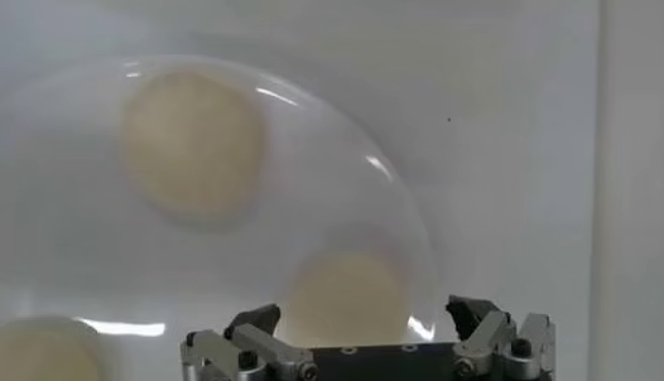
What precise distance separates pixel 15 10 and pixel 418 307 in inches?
12.73

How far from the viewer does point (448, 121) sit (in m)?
0.338

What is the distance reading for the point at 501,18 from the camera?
36.6 centimetres

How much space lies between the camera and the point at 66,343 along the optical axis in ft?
0.786

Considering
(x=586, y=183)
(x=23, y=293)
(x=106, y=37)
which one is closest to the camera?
(x=23, y=293)

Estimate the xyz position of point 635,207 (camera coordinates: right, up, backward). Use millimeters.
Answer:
(273, -15, -362)

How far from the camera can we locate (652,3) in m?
0.392

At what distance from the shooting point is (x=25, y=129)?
239 millimetres

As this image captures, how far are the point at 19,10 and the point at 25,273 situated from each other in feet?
0.515

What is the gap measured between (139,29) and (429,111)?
0.705ft

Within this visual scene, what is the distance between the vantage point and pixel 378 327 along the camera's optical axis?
0.294 meters

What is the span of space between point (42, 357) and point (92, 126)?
13.6 centimetres

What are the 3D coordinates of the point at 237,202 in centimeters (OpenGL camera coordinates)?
(-6.2, -0.8, -27.6)

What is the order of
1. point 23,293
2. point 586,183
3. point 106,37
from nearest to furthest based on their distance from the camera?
point 23,293 < point 106,37 < point 586,183

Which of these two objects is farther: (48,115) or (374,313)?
(374,313)

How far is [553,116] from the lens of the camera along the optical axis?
369 millimetres

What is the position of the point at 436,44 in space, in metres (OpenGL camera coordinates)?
(0.085, 0.119, -0.343)

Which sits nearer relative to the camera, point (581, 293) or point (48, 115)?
point (48, 115)

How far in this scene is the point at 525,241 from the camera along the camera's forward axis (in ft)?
1.132

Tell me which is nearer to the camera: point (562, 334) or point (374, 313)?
point (374, 313)

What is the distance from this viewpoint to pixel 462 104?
1.127 feet

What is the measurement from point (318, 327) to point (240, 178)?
114mm

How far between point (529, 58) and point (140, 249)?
35.0 centimetres
